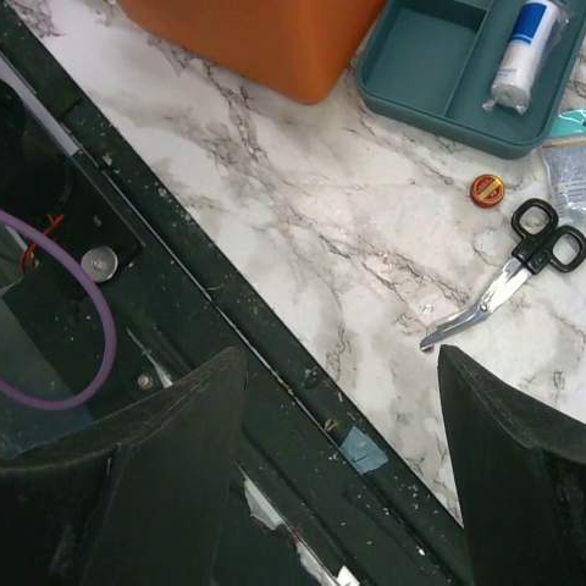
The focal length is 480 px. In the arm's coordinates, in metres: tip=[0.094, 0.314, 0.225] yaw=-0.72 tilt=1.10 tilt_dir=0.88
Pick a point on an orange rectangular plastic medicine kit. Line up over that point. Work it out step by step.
Orange rectangular plastic medicine kit: pixel (296, 45)
Spot straight below the gripper: (371, 386)
Offset right in the picture ≈ -0.043 m
Offset up in the picture ≈ 0.226 m
Picture right, in the arm's axes = (cos(yaw), sin(yaw)) = (cos(-0.72), sin(-0.72)) = (0.752, -0.659)
Picture up, in the arm's axes = (-sin(yaw), cos(yaw)) = (0.659, 0.752)
Move = offset right × picture right + offset up × picture up = -0.043 × (0.752, -0.659) + 0.226 × (0.659, 0.752) = (0.117, 0.198) m
Goal = tip + move = (0.094, 0.314) + (0.117, 0.198) = (0.211, 0.512) m
Length of the move = √(0.117² + 0.198²) = 0.230 m
Lined up before moving (within 0.02 m)? 0.230 ≥ 0.02, so no
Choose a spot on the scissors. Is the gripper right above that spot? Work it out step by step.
Scissors: pixel (534, 253)
Spot straight below the gripper: (371, 386)
Offset right in the picture ≈ 0.125 m
Offset up in the picture ≈ 0.095 m
Picture right, in the arm's axes = (cos(yaw), sin(yaw)) = (cos(-0.72), sin(-0.72)) = (0.752, -0.659)
Picture up, in the arm's axes = (-sin(yaw), cos(yaw)) = (0.659, 0.752)
Move = offset right × picture right + offset up × picture up = 0.125 × (0.752, -0.659) + 0.095 × (0.659, 0.752) = (0.157, -0.011) m
Goal = tip + move = (0.094, 0.314) + (0.157, -0.011) = (0.251, 0.303) m
Length of the move = √(0.157² + (-0.011)²) = 0.157 m
Lined up (within 0.02 m)? 0.157 ≥ 0.02, so no
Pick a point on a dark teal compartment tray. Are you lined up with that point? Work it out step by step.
Dark teal compartment tray: pixel (434, 54)
Spot straight below the gripper: (371, 386)
Offset right in the picture ≈ 0.060 m
Offset up in the picture ≈ 0.273 m
Picture right, in the arm's axes = (cos(yaw), sin(yaw)) = (cos(-0.72), sin(-0.72)) = (0.752, -0.659)
Picture up, in the arm's axes = (-sin(yaw), cos(yaw)) = (0.659, 0.752)
Move = offset right × picture right + offset up × picture up = 0.060 × (0.752, -0.659) + 0.273 × (0.659, 0.752) = (0.225, 0.166) m
Goal = tip + move = (0.094, 0.314) + (0.225, 0.166) = (0.319, 0.480) m
Length of the move = √(0.225² + 0.166²) = 0.280 m
Lined up (within 0.02 m)? 0.280 ≥ 0.02, so no
